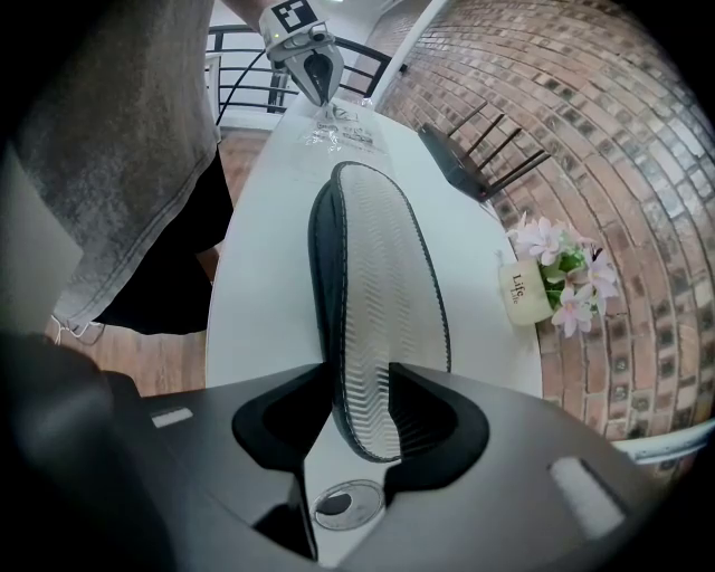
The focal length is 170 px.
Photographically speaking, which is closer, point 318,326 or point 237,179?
point 318,326

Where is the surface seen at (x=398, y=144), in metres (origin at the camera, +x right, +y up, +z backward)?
(0.088, 0.293, -0.311)

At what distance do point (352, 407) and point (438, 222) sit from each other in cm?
26.4

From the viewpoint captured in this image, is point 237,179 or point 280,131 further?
point 237,179

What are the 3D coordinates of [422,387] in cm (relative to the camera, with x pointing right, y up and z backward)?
(3.1, -5.2, -6.9)

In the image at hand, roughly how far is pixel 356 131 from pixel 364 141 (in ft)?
0.124

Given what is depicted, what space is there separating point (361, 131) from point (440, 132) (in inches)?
11.98

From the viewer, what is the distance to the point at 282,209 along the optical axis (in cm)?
14.7

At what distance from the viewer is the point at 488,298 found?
238 mm

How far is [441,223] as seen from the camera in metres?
0.250

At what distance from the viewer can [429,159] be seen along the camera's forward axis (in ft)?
1.137

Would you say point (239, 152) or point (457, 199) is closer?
point (457, 199)

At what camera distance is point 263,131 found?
123.1 cm

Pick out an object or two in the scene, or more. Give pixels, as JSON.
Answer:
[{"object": "pale ribbed sole", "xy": [380, 301]}]

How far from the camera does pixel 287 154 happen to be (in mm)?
176

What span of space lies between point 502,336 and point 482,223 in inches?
9.96

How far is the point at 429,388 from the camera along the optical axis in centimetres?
6.7

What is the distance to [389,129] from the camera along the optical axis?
0.334 m
